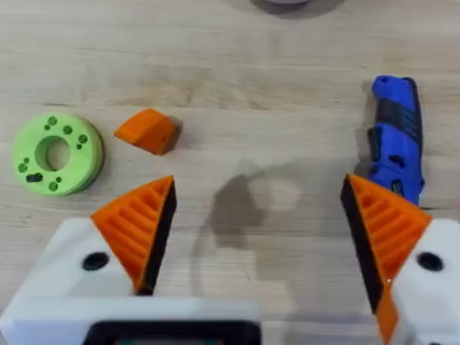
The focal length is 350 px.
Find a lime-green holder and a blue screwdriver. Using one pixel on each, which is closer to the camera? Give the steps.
Lime-green holder: at (57, 154), depth ~ 38.3 cm
Blue screwdriver: at (394, 135), depth ~ 34.7 cm
Compare the depths: 34.7 < 38.3
Closer: blue screwdriver
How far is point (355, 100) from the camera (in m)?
0.387
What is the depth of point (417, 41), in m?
0.392
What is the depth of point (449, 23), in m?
0.394
